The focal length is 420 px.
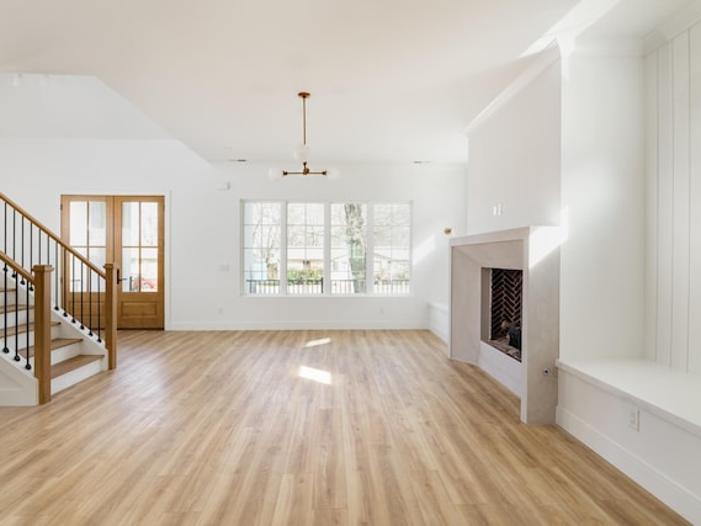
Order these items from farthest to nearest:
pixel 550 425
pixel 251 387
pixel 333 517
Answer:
pixel 251 387, pixel 550 425, pixel 333 517

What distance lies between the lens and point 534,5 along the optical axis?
269 centimetres

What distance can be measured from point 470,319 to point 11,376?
4663mm

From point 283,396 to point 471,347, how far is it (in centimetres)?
249

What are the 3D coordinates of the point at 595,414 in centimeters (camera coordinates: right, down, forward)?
(162, 100, 276)

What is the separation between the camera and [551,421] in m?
3.21

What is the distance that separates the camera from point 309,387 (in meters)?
4.09

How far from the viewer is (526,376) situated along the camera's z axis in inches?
126

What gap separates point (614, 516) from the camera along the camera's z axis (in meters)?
2.04

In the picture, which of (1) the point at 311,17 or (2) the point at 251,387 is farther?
(2) the point at 251,387

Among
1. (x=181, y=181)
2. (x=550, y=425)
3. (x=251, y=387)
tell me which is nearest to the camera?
(x=550, y=425)

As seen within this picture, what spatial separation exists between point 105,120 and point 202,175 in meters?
1.75

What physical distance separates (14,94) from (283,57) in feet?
19.3

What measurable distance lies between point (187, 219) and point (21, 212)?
2.88 metres

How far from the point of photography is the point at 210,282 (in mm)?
7378

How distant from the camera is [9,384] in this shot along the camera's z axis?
141 inches

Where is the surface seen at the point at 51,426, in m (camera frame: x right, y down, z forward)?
(-2.25, 1.23, 3.13)

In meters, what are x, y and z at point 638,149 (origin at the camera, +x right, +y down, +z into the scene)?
(2.19, -0.86, 3.17)

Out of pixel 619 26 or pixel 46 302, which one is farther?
pixel 46 302

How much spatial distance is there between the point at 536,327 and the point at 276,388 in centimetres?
242

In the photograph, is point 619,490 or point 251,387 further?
point 251,387

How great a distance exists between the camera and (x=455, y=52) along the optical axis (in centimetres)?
332

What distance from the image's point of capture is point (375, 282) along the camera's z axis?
24.9ft
